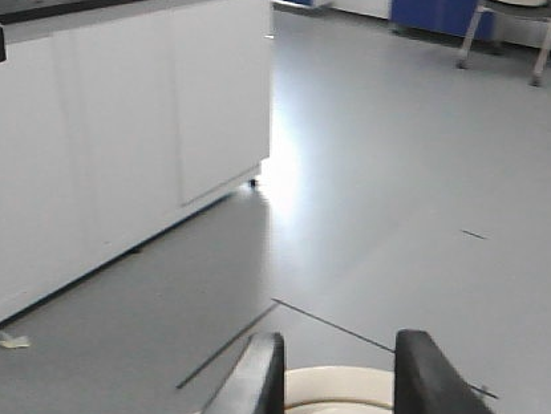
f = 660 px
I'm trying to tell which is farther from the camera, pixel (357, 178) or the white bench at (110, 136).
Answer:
Pixel (357, 178), I'd say.
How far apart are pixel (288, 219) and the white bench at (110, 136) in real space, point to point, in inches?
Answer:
It comes to 28 inches.
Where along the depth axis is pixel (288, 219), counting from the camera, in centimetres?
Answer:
Depth: 231 centimetres.
